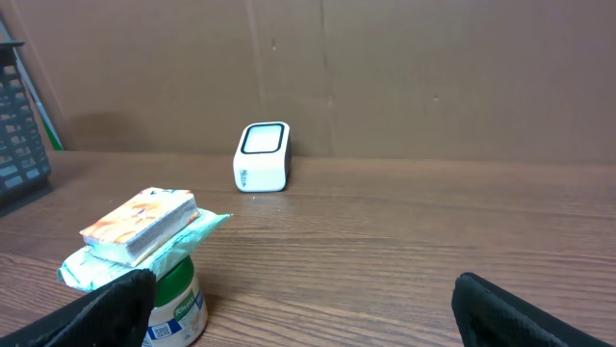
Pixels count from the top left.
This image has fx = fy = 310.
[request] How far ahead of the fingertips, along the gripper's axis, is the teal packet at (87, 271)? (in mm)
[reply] 108
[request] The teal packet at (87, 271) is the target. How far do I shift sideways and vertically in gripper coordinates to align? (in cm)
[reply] 16.5 to the left / 9.3 down
